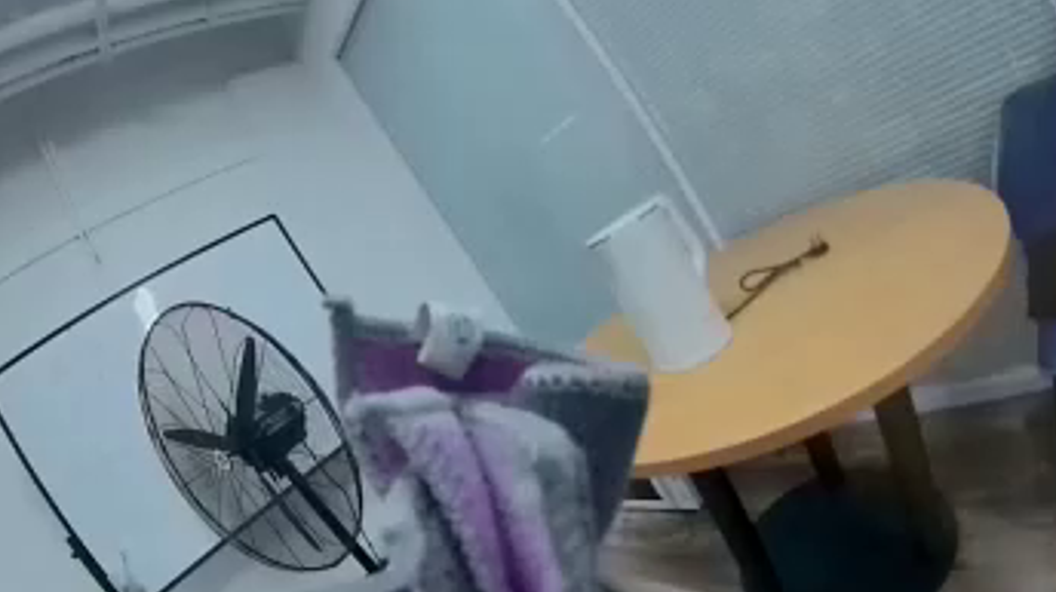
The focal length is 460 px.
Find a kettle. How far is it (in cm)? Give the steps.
Pixel: (652, 253)
Edge pixels: (621, 309), (703, 266)
Size in the image = √((703 - 621)² + (309 - 266)²) = 93 px
Real size ≈ 14.6 cm
Depth = focal length · real size / size in the image = 460 · 14.6 / 93 = 72.2 cm
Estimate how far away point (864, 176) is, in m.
0.988
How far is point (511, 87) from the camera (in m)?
1.532
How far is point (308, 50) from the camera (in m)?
2.071
